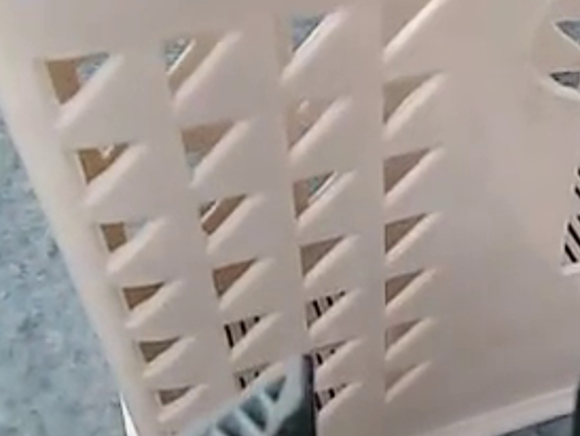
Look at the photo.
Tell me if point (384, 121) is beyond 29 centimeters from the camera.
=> No.
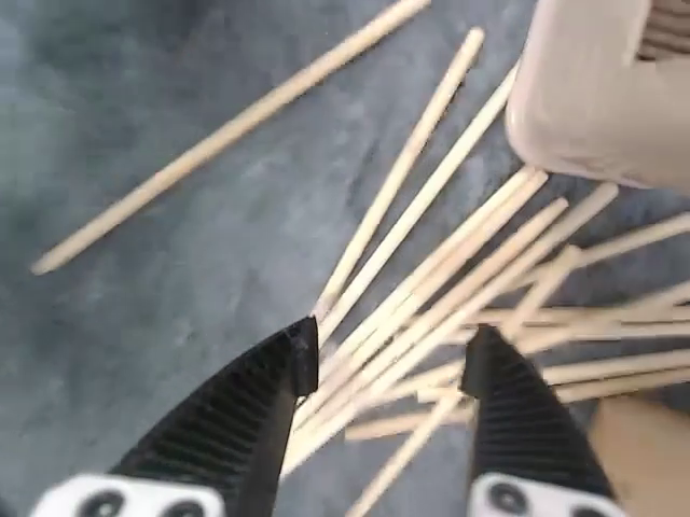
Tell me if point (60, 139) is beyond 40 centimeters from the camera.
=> No.
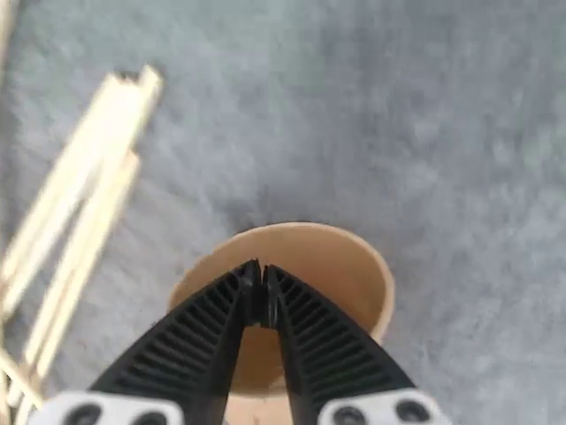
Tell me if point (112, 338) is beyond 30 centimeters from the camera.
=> No.
